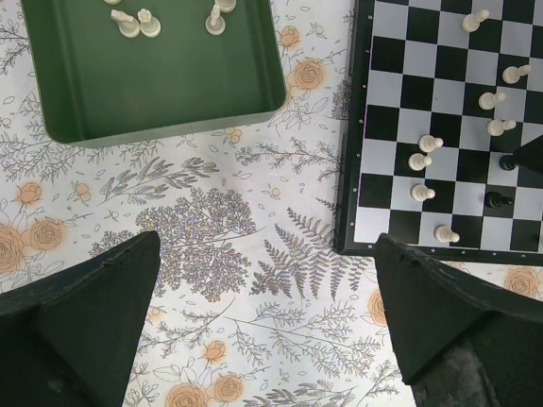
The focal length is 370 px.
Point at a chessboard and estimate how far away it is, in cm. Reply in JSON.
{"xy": [422, 71], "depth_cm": 34.3}
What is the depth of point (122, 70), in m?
0.327
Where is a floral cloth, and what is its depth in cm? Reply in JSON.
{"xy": [266, 325], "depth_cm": 35.3}
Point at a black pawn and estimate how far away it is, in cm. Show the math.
Position in the image: (496, 200)
Opposite edges: (485, 200), (513, 200)
Apparent size = 513 − 485 = 28 px
Physical size ≈ 2.8 cm
Depth = focal length × physical size ÷ apparent size = 370 × 2.8 ÷ 28 = 37.0 cm
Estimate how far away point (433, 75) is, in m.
0.345
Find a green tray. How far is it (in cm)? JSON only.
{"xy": [113, 89], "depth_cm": 32.7}
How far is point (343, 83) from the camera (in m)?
0.352
